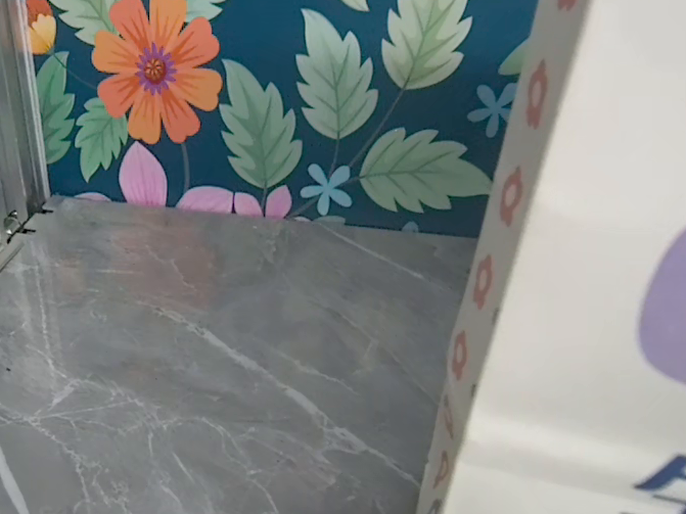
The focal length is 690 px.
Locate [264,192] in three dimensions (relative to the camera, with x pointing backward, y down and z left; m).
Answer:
(-0.481, -0.039, 0.056)

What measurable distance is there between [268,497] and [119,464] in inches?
2.38

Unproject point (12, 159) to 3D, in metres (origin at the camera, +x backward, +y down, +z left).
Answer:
(-0.462, -0.067, 0.232)

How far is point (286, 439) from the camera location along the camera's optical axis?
277mm

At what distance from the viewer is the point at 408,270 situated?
40.5 cm

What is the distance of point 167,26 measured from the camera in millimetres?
442

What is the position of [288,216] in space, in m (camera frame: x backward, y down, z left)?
(-0.487, -0.025, 0.040)

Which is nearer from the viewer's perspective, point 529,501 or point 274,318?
point 529,501

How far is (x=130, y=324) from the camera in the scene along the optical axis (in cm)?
33.3

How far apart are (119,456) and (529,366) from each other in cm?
18.7

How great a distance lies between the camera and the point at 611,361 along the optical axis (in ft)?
0.389

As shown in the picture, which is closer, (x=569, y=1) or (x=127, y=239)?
(x=569, y=1)

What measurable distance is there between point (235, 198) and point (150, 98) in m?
0.084

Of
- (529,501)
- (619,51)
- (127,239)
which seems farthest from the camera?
(127,239)

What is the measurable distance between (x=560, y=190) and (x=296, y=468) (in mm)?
181

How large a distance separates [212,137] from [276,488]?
0.273m

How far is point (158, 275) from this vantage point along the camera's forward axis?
37.6cm

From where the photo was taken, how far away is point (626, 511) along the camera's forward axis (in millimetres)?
129

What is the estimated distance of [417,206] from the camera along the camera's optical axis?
0.477 m

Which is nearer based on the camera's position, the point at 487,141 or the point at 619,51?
the point at 619,51

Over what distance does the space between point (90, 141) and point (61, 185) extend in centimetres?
4.2

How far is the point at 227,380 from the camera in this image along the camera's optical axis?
0.305 metres

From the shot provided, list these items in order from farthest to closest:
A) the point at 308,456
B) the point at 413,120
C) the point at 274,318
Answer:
the point at 413,120
the point at 274,318
the point at 308,456
